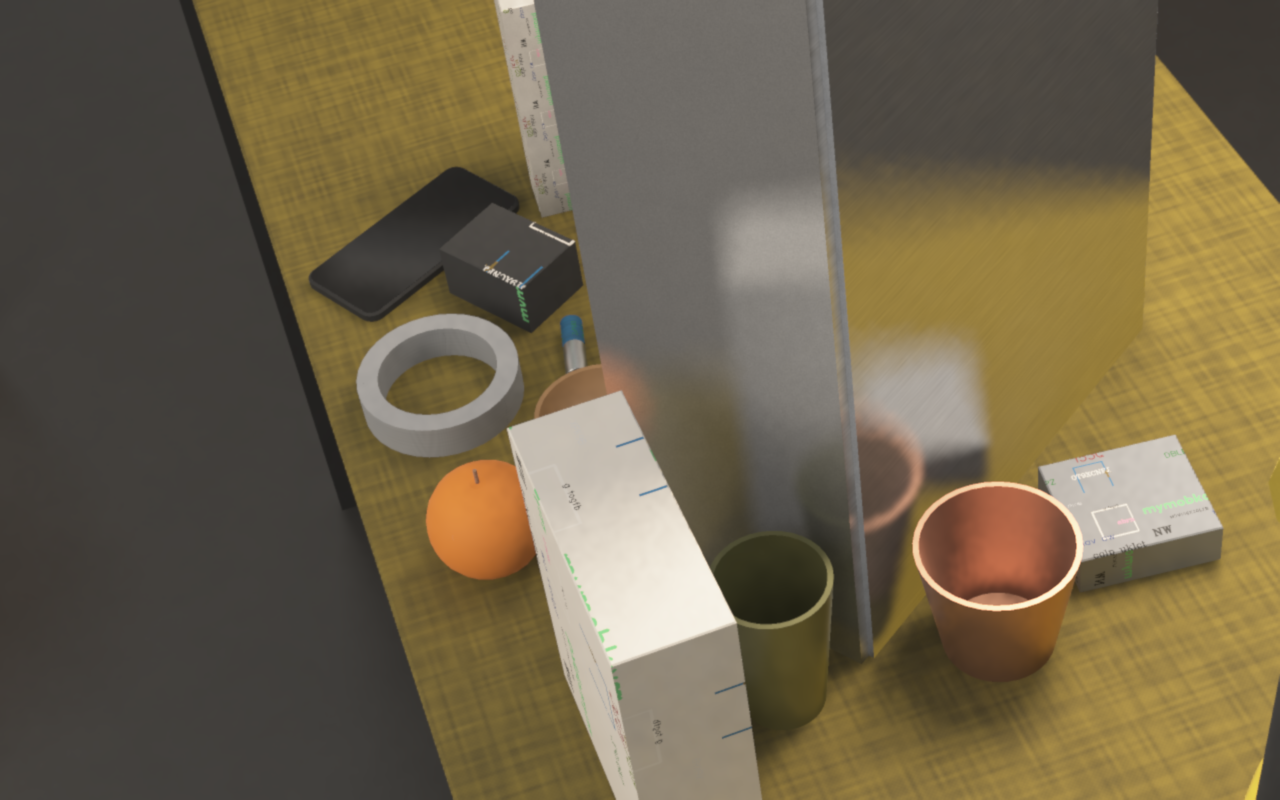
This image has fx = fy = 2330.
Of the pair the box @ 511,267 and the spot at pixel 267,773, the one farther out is the spot at pixel 267,773.
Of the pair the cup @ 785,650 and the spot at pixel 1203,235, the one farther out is the spot at pixel 1203,235.
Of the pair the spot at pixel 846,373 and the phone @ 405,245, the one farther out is the phone @ 405,245.
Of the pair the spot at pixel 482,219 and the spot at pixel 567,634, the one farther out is the spot at pixel 482,219.
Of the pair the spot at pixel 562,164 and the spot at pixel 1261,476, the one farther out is the spot at pixel 562,164.
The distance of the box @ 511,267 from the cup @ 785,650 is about 39 cm.
